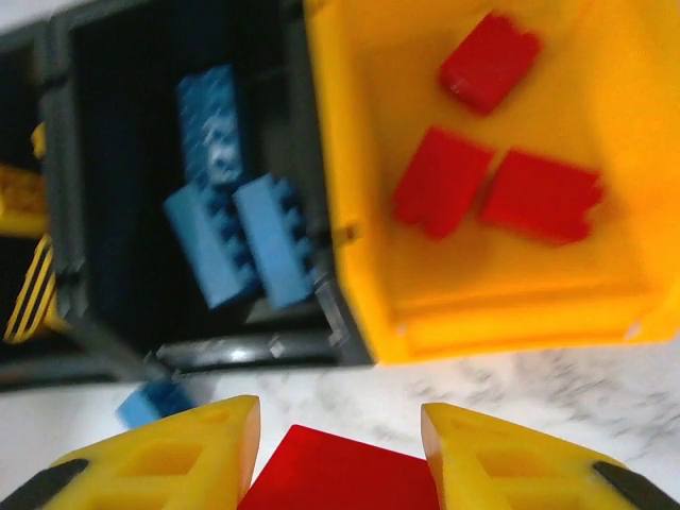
Do you think the held red lego seen at (339,476) or the loose blue lego seen at (154,404) is closer to the camera?
(A) the held red lego
(B) the loose blue lego
A

What's the distance between the loose blue lego seen at (154,404) and the held red lego seen at (339,476)?
(A) 362mm
(B) 182mm
(C) 91mm
B

Looking from the camera, how much further away is pixel (506,75) than pixel (618,305)?
(A) 40mm
(B) 16mm
(C) 10mm
(D) 25mm
A

Which is farther away in this picture, pixel (642,298) or pixel (488,18)?
(A) pixel (488,18)
(B) pixel (642,298)
A

What distance separates pixel (618,305) from pixel (642,298)?
8mm.

depth check: pixel (460,317) vs pixel (155,389), which is farther
(A) pixel (155,389)
(B) pixel (460,317)
A

In this picture, how far from the camera is pixel (68,67)?
(A) 115mm
(B) 184mm
B

Compute the norm of the vector from pixel (488,18) to pixel (460,317).
(A) 43mm
(B) 78mm
(C) 143mm
C

